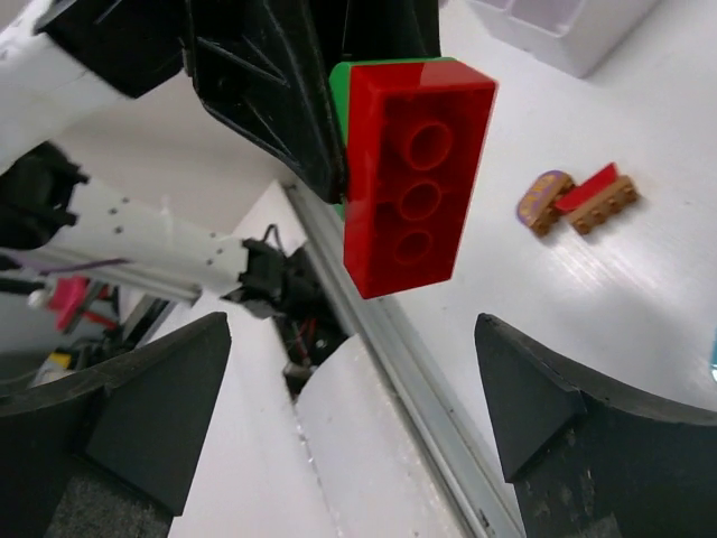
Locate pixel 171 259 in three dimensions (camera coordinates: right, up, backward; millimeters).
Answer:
(-214, 7, -477)

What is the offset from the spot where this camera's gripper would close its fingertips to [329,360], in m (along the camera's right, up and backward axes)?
(-0.045, -0.107, -0.438)

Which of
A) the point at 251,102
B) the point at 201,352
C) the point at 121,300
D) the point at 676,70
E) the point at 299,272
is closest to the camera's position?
the point at 201,352

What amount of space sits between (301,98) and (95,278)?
802 millimetres

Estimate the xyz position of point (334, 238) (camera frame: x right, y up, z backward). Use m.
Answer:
(-0.053, 0.043, -0.695)

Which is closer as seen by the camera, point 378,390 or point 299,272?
point 378,390

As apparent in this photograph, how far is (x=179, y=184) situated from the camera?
77.1cm

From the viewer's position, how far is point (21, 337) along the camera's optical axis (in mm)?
2274

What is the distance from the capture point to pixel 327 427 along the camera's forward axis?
22.02 inches

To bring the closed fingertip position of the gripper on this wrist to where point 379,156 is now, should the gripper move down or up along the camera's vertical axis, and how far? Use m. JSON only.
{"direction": "up", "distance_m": 0.046}

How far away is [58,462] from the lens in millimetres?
68

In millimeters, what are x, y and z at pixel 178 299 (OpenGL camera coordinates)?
(-385, -69, -889)

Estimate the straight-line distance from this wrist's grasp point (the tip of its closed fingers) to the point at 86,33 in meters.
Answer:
0.21

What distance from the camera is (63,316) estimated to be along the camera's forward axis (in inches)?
49.41

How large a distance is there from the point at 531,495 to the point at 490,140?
50.6 centimetres

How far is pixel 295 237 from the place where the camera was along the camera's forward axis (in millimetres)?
738

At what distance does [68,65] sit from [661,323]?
459mm

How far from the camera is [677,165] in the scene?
1.294 ft

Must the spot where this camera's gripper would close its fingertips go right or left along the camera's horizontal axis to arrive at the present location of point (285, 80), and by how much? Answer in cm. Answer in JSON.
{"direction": "left", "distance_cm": 1.9}

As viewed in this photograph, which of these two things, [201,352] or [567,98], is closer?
[201,352]

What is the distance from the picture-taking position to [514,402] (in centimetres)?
10.7

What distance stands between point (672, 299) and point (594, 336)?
0.226 ft

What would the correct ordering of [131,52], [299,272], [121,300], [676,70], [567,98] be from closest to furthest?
[131,52] → [676,70] → [567,98] → [299,272] → [121,300]

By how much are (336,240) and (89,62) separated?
0.47 meters

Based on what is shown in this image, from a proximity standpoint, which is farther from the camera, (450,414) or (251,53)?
(450,414)

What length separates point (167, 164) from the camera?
738 mm

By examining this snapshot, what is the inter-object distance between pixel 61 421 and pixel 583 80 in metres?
0.56
